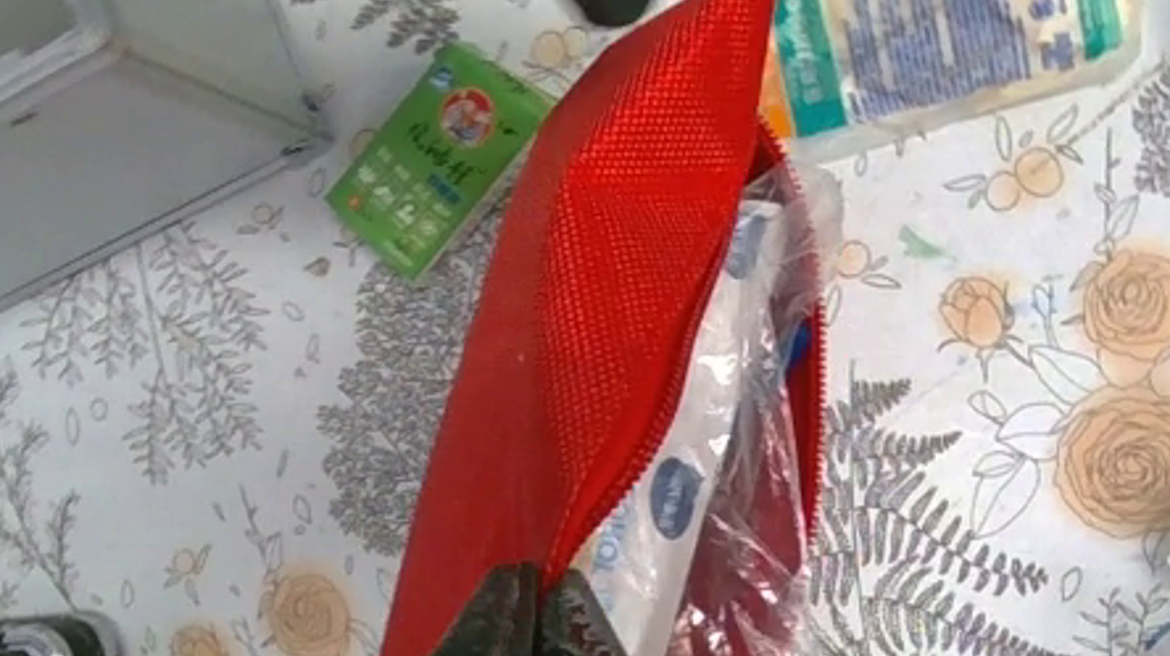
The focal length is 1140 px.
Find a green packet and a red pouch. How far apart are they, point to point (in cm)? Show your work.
Green packet: pixel (412, 193), depth ≈ 30.9 cm
Red pouch: pixel (652, 146), depth ≈ 16.7 cm
Gap in the image plane ≈ 5.9 cm
Depth gap = 30.9 - 16.7 = 14.2 cm
Total distance = √(gap in the image plane² + depth gap²) = √(5.9² + 14.2²) = 15.4 cm
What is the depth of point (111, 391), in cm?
35.5
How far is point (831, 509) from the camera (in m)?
0.314
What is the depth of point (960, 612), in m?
0.309
